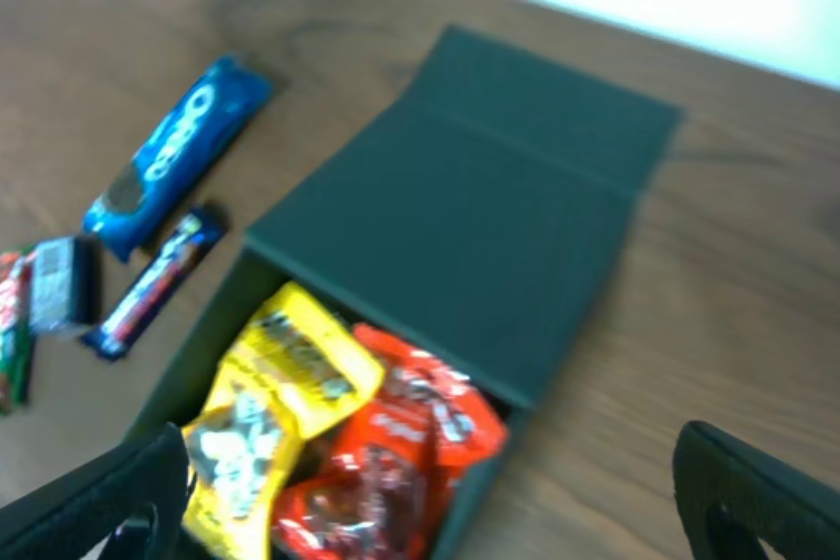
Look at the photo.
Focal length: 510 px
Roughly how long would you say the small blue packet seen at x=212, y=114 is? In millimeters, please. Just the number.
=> 176
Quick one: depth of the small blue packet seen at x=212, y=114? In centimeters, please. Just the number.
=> 39.9
